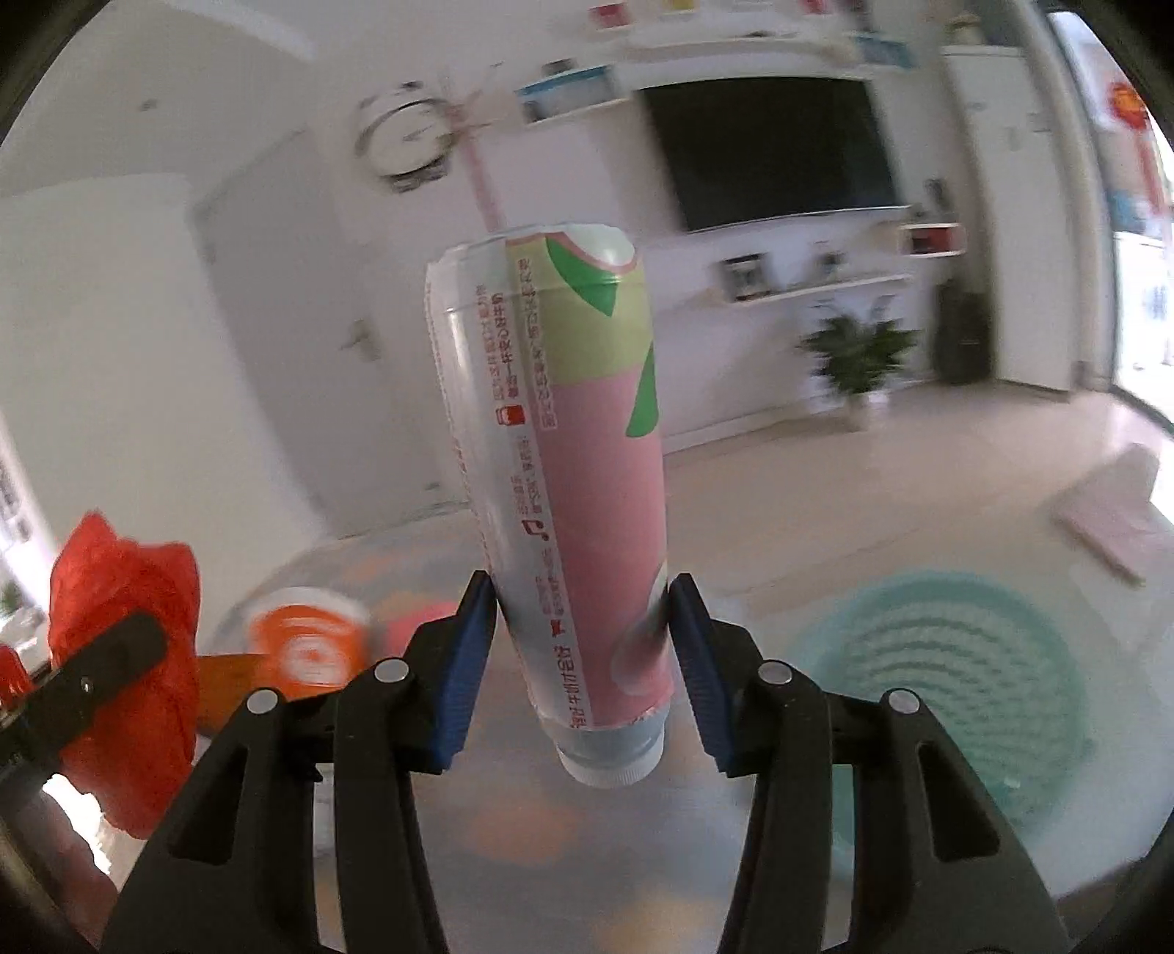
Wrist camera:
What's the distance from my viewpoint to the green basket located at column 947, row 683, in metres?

0.293

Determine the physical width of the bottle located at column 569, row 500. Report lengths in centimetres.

4.1

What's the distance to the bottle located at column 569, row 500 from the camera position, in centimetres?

8.5

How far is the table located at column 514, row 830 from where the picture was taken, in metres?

0.174

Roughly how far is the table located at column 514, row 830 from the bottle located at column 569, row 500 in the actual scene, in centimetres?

19.6

